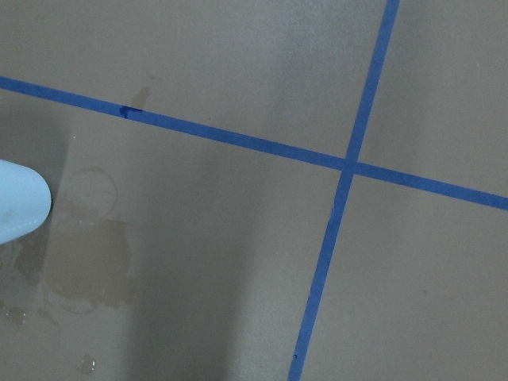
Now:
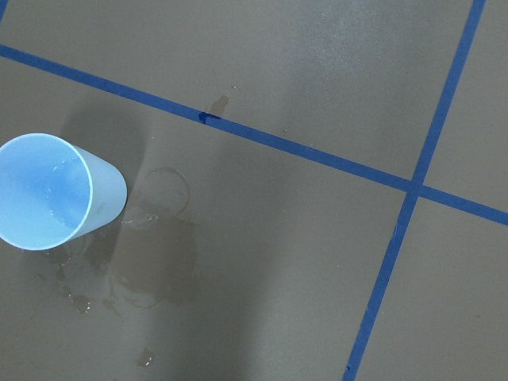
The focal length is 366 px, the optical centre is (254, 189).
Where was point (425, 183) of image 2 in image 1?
[359, 160]
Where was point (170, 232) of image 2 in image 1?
[101, 234]
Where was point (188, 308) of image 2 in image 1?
[127, 310]
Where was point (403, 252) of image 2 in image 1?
[343, 233]
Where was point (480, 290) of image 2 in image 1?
[424, 265]
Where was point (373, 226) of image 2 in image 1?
[310, 209]
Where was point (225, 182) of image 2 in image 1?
[154, 177]
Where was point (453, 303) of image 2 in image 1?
[398, 281]
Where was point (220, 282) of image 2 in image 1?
[157, 281]
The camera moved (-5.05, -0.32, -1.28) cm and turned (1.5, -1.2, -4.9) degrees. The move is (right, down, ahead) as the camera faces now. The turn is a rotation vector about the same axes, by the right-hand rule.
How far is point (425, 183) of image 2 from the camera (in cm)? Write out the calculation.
In image 1: (359, 160)
Lens distortion: small
With the camera's turn undone = (359, 160) rotated by (-1.5, 1.2, 4.9) degrees = (369, 179)
Shift in x = 369 − 425 = -56 px
Pixels from centre = 369 − 254 = 115 px
Depth = (focal length × move right − pixels from centre × move ahead) ÷ shift = (366 × (-5.05) − 115 × (-1.28)) ÷ (-56) = (-1848.3 − (-147.2)) ÷ (-56) = -1701.1 ÷ (-56) = 30.4 cm
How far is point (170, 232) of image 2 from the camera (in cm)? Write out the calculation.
In image 1: (101, 234)
Lens distortion: small
With the camera's turn undone = (101, 234) rotated by (-1.5, 1.2, 4.9) degrees = (106, 230)
Shift in x = 106 − 170 = -64 px
Pixels from centre = 106 − 254 = -148 px
Depth = (focal length × move right − pixels from centre × move ahead) ÷ shift = (366 × (-5.05) − (-148) × (-1.28)) ÷ (-64) = (-1848.3 − 189.44) ÷ (-64) = -2037.74 ÷ (-64) = 31.8 cm
